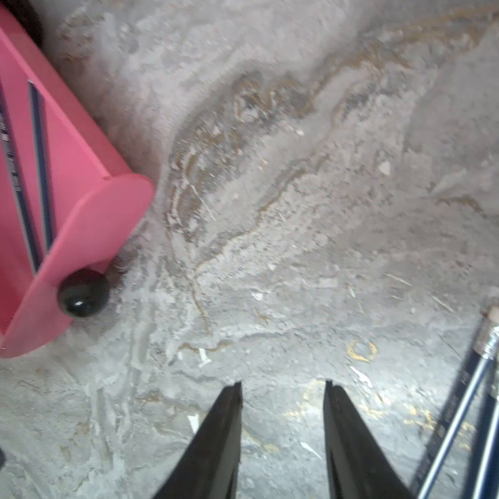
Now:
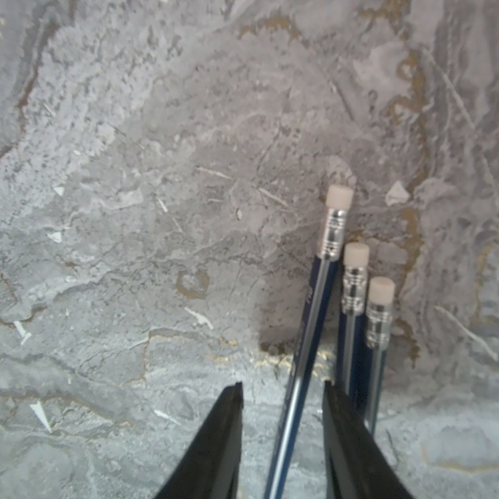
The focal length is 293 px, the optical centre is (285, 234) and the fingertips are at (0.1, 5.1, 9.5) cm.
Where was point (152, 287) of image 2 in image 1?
[327, 346]
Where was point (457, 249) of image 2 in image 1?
out of view
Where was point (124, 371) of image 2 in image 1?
[283, 405]
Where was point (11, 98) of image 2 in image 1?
[255, 205]
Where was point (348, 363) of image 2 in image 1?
[490, 438]
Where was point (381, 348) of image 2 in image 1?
out of view
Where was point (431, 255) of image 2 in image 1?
out of view
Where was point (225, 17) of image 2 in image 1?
[429, 191]
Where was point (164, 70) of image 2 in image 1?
[376, 211]
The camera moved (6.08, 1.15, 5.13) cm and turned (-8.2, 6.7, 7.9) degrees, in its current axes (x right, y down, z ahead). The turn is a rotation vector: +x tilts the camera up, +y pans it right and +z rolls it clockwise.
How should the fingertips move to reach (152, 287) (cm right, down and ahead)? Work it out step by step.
Same point in image 1: (327, 346)
Lens distortion: small
Without the rotation = (327, 346) rotated by (8.2, -6.7, -7.9) degrees = (303, 295)
Disparity in x = 303 - 152 = 151 px
Pixels from centre = 303 - 285 = 18 px
Depth = (focal length × move right - pixels from centre × move ahead) / disparity = (293 × 6.08 - 18 × 5.13) / 151 = (1781.44 - 92.34) / 151 = 1689.1 / 151 = 11.2 cm
Right of the camera = (x - centre x) × depth / focal length = (152 - 285) × 11.2 / 293 = -5.1 cm
Down from the camera = (y - centre y) × depth / focal length = (287 - 234) × 11.2 / 293 = 2.0 cm
From the fingertips = (right, down, depth) - fingertips = (-5.1, 2.0, 11.2) - (0.1, 5.1, 9.5) = (-5.2, -3.1, 1.7) cm
Is that point where the fingertips would close? no
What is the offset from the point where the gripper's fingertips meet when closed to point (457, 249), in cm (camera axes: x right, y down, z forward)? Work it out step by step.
Same point in image 1: out of view, so can't triangulate
Depth ≈ 8.1 cm
Right of the camera = (x - centre x) × depth / focal length = (457 - 285) × 8.1 / 293 = 4.8 cm
Down from the camera = (y - centre y) × depth / focal length = (249 - 234) × 8.1 / 293 = 0.4 cm
From the fingertips = (right, down, depth) - fingertips = (4.8, 0.4, 8.1) - (0.1, 5.1, 9.5) = (4.7, -4.7, -1.4) cm
Is that point where the fingertips would close? no
